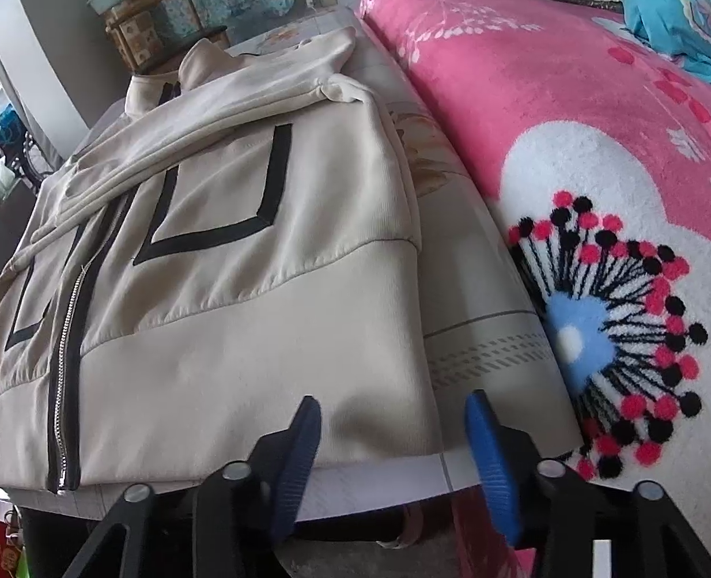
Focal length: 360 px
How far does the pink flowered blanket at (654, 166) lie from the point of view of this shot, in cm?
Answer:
14.1
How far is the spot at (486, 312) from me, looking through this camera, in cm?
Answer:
14.1
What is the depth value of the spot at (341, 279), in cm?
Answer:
15.4
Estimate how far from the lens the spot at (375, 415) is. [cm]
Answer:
12.5
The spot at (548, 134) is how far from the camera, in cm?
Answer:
17.5
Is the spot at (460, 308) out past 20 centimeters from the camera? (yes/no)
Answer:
no
